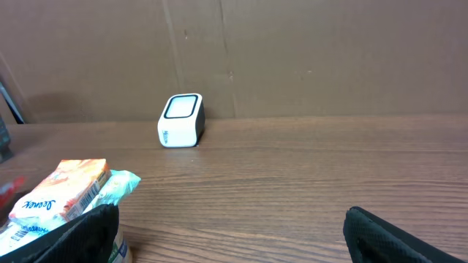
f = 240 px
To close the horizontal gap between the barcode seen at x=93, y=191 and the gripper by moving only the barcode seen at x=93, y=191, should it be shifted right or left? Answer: Right
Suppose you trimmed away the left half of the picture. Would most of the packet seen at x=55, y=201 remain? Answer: No
